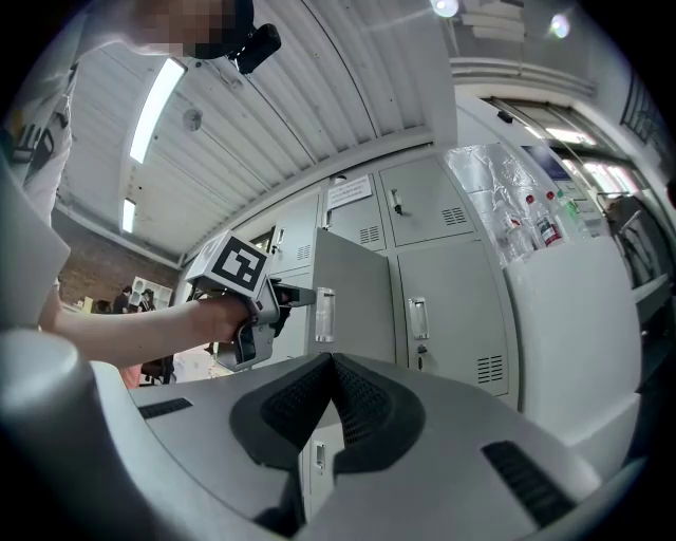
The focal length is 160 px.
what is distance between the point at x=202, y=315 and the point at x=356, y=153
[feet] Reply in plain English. The distance of the point at x=202, y=315 from the point at x=356, y=153 is about 5.7 ft.
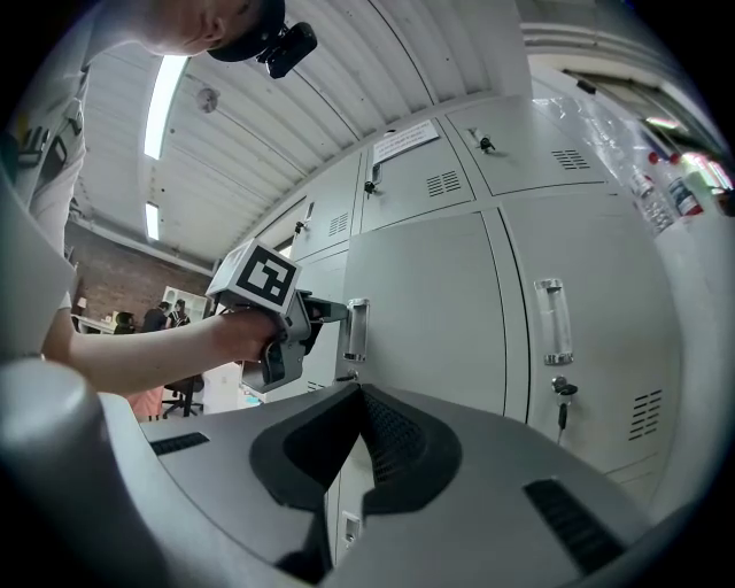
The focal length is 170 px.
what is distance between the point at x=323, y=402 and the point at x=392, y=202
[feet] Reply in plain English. The distance of the point at x=323, y=402 from the point at x=392, y=202 is about 1.4 ft.
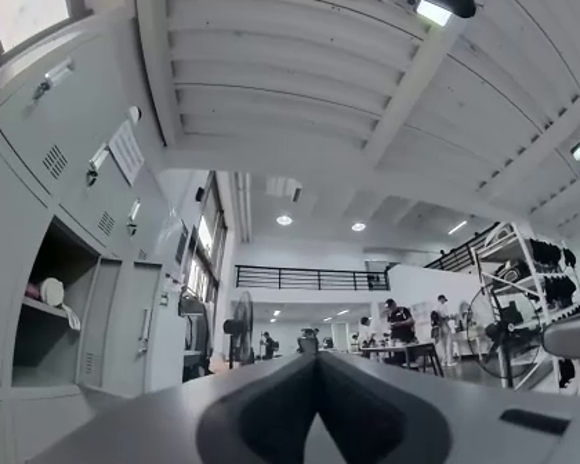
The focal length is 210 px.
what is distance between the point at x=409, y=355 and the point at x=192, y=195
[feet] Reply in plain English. The distance of the point at x=409, y=355 from the point at x=192, y=195 is about 11.8 ft.
